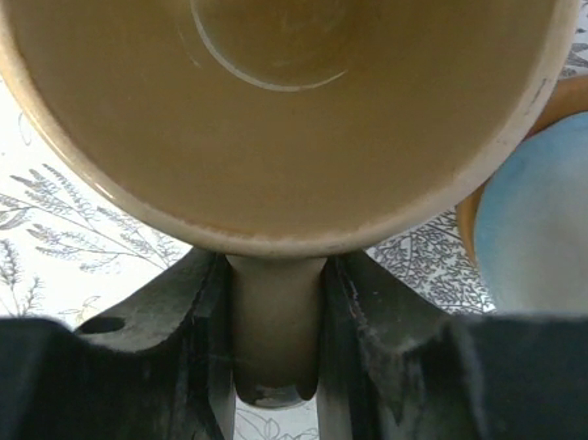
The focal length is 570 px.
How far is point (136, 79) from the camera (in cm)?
11.4
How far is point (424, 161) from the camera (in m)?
0.095
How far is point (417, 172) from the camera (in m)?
0.094
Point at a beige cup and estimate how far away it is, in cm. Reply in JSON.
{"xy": [276, 0], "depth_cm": 15.6}
